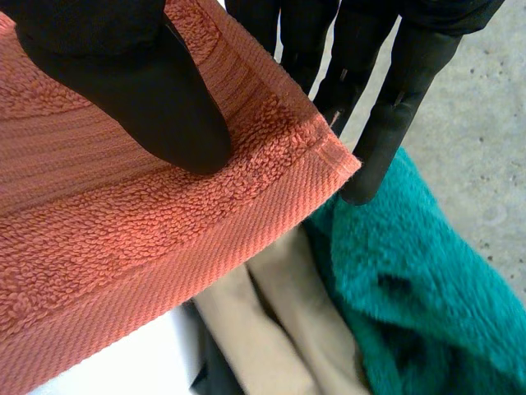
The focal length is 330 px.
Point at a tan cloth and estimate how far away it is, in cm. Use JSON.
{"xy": [283, 271], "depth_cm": 18.2}
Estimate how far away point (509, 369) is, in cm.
11.3
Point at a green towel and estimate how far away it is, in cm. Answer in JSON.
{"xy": [437, 322], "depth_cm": 12.7}
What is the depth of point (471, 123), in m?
0.475
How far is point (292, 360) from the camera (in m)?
0.177
